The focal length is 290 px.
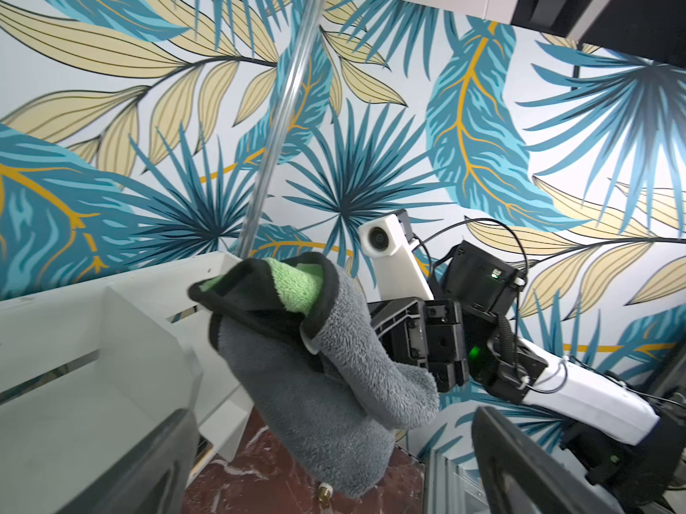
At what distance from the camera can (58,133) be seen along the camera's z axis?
1.293 ft

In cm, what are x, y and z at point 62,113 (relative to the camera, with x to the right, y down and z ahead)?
(-39.5, -18.9, 38.9)

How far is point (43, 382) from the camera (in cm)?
30.5

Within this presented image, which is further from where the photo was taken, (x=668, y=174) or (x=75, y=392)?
(x=668, y=174)

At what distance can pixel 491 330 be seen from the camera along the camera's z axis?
0.31 meters

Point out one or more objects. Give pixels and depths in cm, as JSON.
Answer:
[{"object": "shelf", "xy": [33, 320], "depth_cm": 24.4}]

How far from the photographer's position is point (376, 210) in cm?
76.5

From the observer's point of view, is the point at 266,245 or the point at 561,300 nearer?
the point at 561,300

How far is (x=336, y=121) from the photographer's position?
0.77 meters

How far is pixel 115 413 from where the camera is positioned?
11.88 inches

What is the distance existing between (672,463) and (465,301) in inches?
13.18

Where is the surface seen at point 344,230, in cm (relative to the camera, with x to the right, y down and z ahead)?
(0.4, -6.9, 80.1)

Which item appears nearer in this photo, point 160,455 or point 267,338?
point 160,455

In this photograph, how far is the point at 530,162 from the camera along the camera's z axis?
63.9cm

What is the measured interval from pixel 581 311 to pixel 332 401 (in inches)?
27.66

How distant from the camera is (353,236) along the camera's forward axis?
2.606 ft

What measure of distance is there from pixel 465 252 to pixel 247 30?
635 mm

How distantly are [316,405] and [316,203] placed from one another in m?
0.68
